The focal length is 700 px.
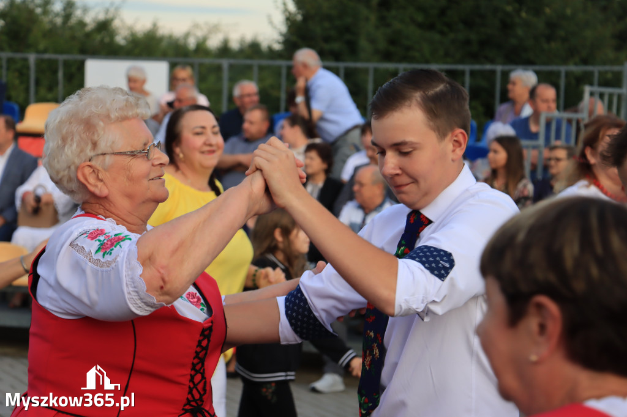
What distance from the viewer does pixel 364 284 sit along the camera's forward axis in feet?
5.92

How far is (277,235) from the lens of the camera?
5.14 metres

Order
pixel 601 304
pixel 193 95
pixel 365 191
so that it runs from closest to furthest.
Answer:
pixel 601 304, pixel 365 191, pixel 193 95

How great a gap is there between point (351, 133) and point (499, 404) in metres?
6.49

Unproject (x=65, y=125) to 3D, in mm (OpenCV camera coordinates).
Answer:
(-767, -258, 2168)

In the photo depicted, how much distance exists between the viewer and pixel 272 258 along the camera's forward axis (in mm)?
5125

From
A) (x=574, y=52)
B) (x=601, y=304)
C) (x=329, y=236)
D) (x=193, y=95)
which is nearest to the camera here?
(x=601, y=304)

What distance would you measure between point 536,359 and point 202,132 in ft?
11.6

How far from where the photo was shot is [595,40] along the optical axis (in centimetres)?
1939

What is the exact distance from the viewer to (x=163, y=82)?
1052 centimetres

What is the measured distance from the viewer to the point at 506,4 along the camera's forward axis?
21.1 meters

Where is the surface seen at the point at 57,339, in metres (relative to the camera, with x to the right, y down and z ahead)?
(-0.74, 0.38, 2.04)

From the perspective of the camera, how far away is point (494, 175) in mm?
7109

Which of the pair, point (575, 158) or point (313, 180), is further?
point (313, 180)

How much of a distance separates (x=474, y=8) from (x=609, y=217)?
72.0 ft

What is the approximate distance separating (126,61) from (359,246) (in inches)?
385

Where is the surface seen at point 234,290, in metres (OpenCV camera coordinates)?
(-0.47, 0.49, 4.18)

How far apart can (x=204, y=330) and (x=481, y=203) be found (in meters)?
0.93

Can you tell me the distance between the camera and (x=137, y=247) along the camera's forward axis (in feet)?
6.03

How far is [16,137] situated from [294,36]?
1300cm

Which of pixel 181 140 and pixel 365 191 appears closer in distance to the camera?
pixel 181 140

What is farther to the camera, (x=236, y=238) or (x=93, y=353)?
(x=236, y=238)

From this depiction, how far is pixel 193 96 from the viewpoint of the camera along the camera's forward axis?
26.8 feet
